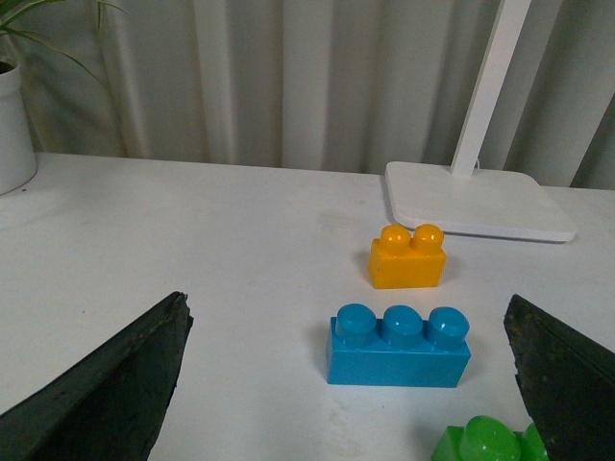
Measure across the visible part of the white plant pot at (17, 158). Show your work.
Actual size ≈ 14.9 cm
Opposite edges: (18, 67), (18, 186)
Size in pixels = 186 - 67 = 119 px
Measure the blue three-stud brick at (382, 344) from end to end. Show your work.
Actual size ≈ 9.7 cm
Opposite edges: (328, 343), (468, 348)
Size in pixels = √((468 - 328)² + (348 - 343)²) = 140 px
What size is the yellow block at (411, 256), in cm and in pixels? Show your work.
Actual size ≈ 6.9 cm
Opposite edges: (370, 256), (445, 256)
Size in pixels = 445 - 370 = 75 px
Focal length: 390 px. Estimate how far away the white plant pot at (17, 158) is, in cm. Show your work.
Distance = focal length × actual size / size in pixels = 390 × 14.9 / 119 = 48.8 cm
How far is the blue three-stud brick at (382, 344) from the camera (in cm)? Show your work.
Distance = focal length × actual size / size in pixels = 390 × 9.7 / 140 = 27.0 cm
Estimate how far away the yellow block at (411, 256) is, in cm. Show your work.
Distance = focal length × actual size / size in pixels = 390 × 6.9 / 75 = 35.9 cm
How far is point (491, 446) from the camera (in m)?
0.190
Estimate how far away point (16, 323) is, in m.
0.319
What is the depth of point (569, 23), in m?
0.541
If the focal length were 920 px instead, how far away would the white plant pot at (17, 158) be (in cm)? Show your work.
Distance = focal length × actual size / size in pixels = 920 × 14.9 / 119 = 115.2 cm
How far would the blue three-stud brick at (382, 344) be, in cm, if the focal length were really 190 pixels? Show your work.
Distance = focal length × actual size / size in pixels = 190 × 9.7 / 140 = 13.2 cm
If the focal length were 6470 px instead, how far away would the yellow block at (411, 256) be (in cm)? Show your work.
Distance = focal length × actual size / size in pixels = 6470 × 6.9 / 75 = 595.2 cm
